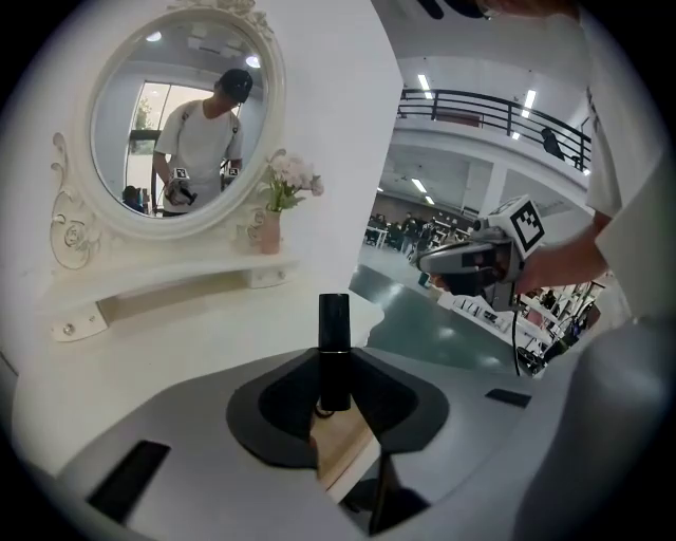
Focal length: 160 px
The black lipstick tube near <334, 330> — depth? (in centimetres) 10.0 cm.
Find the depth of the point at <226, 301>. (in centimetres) 36.4 cm.
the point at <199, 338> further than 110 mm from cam Yes.
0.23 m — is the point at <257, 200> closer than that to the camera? No.
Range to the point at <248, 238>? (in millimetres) 461 mm.
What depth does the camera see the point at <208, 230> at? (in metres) 0.359 m.
